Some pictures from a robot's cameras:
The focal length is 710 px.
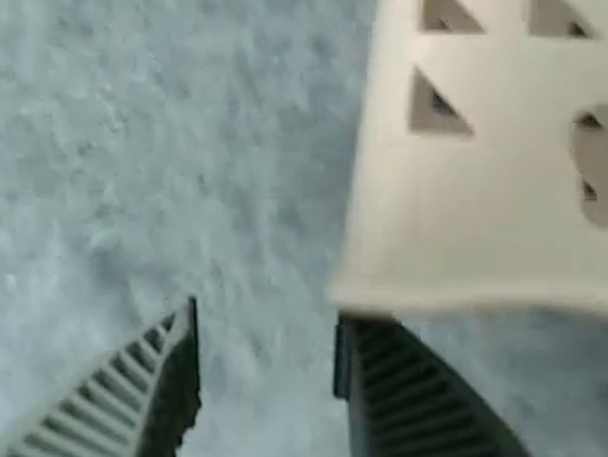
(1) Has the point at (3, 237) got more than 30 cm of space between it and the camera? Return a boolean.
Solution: False
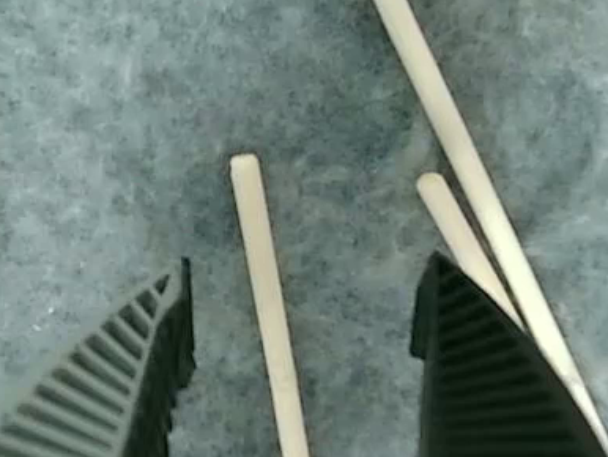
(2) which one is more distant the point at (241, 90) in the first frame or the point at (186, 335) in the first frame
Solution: The point at (241, 90) in the first frame.
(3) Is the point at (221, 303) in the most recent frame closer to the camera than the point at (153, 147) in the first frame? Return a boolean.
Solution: True
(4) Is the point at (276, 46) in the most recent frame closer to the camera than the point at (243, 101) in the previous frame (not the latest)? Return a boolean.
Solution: True
